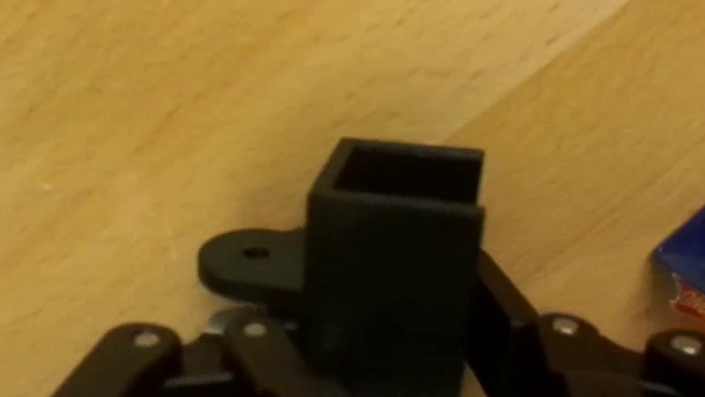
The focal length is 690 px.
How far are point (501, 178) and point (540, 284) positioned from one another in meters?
0.03

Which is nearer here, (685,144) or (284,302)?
(284,302)

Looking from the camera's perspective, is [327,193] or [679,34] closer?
[327,193]

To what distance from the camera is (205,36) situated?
142 mm

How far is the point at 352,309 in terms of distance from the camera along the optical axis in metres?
0.14

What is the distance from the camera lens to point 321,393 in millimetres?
99

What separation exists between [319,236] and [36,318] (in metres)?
0.08

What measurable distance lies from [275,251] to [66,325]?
0.184 ft

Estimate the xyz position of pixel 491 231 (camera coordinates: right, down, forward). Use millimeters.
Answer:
(33, 8, 173)

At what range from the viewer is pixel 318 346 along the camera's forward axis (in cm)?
14.1

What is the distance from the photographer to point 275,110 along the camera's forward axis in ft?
0.49

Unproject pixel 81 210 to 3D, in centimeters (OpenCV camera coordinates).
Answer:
(-6.2, 0.3, 15.1)

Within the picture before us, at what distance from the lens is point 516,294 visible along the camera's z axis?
0.493 feet

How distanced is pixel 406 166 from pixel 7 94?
0.09 meters

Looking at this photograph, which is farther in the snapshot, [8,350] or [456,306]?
[8,350]

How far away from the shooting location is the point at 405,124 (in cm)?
15.8

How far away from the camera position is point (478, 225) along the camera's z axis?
0.439 feet

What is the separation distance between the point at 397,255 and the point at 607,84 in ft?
0.22

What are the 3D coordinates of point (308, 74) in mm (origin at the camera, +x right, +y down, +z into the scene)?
(-10, -27, 149)

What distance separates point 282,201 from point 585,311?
8.5cm

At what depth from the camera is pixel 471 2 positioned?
0.15 meters
